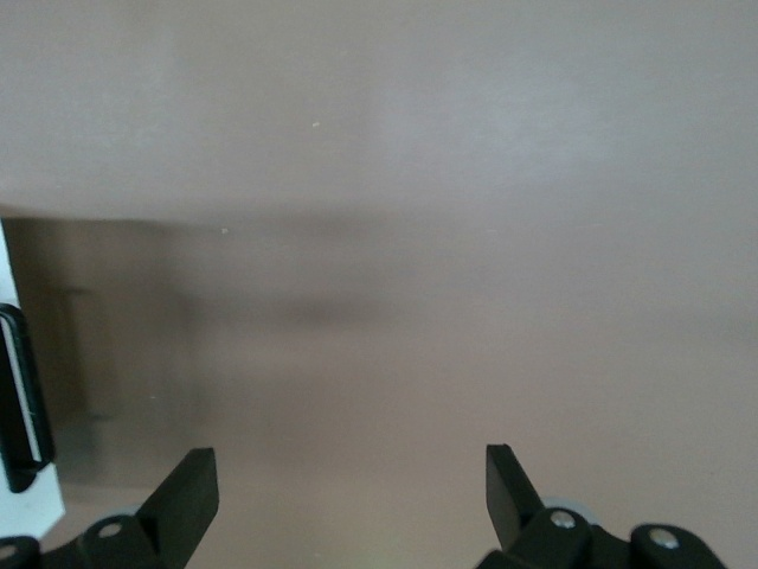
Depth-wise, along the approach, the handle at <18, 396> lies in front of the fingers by nine inches.
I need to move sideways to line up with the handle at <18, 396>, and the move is twelve inches to the left.
